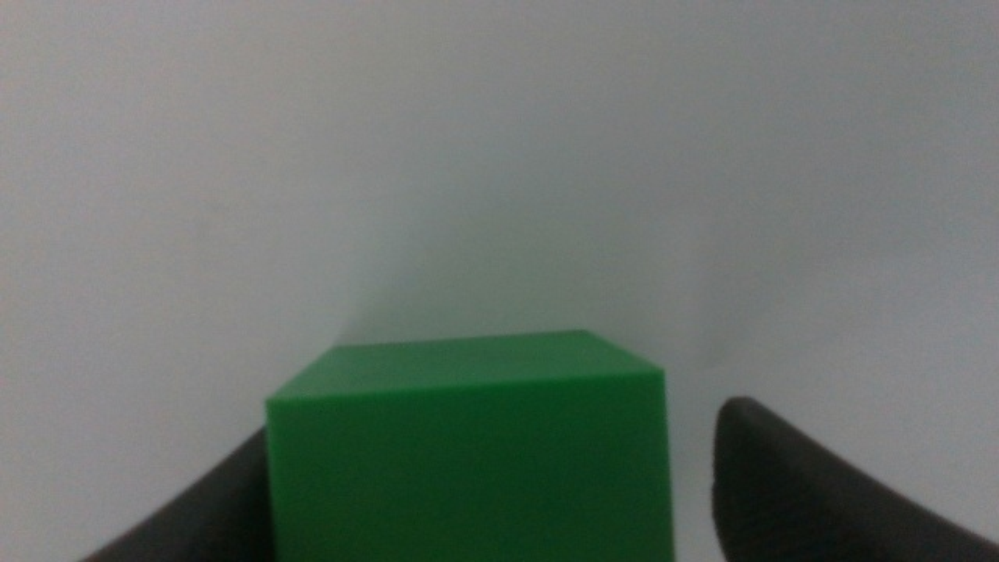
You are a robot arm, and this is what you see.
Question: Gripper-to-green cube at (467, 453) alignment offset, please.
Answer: Left 0.8 cm; up 1.7 cm

